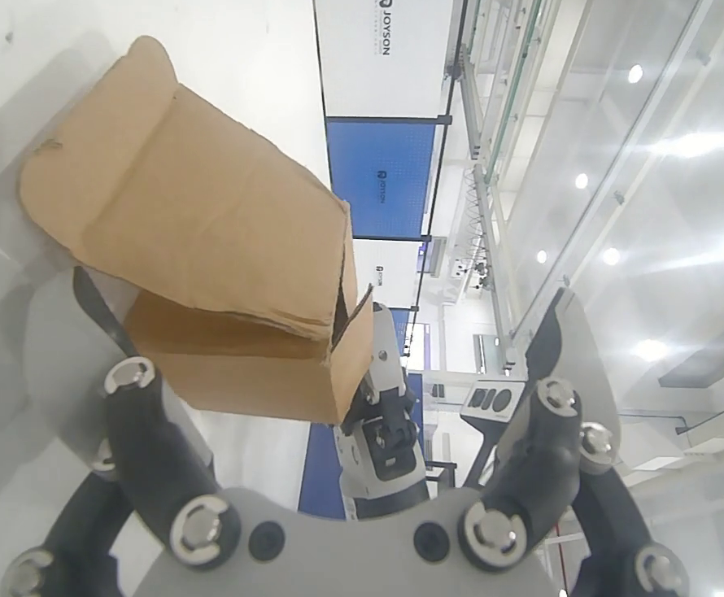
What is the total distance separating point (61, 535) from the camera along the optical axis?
0.073 meters

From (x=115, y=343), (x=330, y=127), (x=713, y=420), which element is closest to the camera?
(x=115, y=343)

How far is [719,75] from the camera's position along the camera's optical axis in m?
3.494

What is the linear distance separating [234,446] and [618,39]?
6.043 meters

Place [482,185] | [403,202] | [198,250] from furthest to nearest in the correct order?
[482,185] > [403,202] > [198,250]

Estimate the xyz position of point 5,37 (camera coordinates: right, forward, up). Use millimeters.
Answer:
(-89, 85, 65)

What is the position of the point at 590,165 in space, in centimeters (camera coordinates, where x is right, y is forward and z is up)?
(302.4, 500.8, 174.6)

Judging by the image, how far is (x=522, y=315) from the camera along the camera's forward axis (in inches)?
261.14

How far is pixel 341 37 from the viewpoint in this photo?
2634mm

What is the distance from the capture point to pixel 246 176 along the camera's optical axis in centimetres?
13.4

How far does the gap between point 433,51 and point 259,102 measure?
9.419ft

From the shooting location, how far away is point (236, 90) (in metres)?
0.230

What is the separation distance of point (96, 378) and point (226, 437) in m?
0.192

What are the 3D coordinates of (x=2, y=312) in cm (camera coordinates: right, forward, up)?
(-9.3, 9.5, -0.4)

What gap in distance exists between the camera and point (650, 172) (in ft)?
14.371

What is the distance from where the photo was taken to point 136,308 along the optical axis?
15.0 centimetres

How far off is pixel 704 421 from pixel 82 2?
22.947ft

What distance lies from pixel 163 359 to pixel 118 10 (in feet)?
0.410

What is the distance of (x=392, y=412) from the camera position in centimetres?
22.3

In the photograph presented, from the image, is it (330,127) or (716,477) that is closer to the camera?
(330,127)

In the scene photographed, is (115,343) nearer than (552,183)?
Yes

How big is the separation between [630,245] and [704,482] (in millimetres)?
3297

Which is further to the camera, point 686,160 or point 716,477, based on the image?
point 716,477
